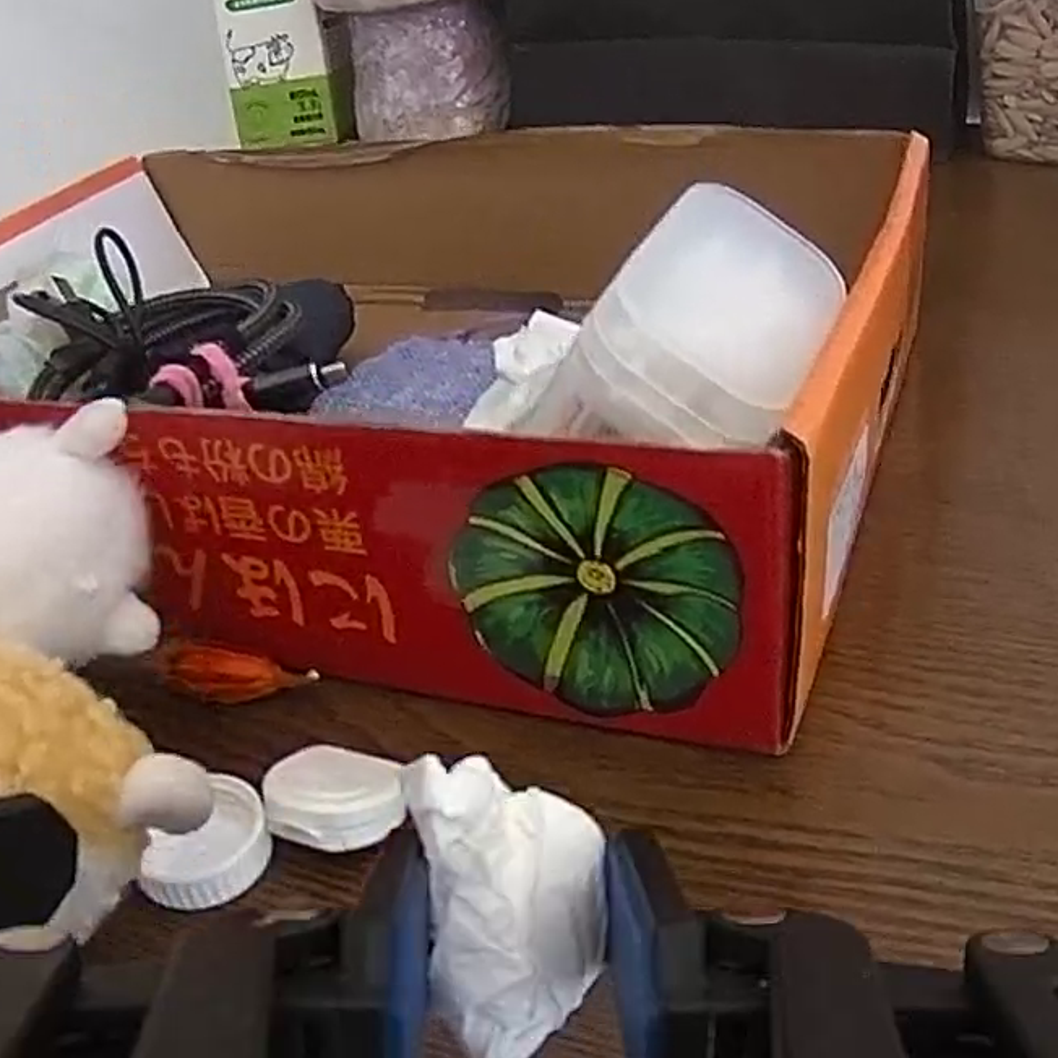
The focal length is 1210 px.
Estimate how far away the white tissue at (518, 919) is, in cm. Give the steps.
Real size ~ 3.3 cm
Edges: (501, 779), (535, 1051)
Size in the image = sqrt((535 - 501)**2 + (1051 - 779)**2) = 274 px
Depth = focal length * real size / size in the image = 1210 * 3.3 / 274 = 14.6 cm
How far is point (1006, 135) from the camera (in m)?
0.580
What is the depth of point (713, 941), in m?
0.103
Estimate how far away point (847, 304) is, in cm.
24.7
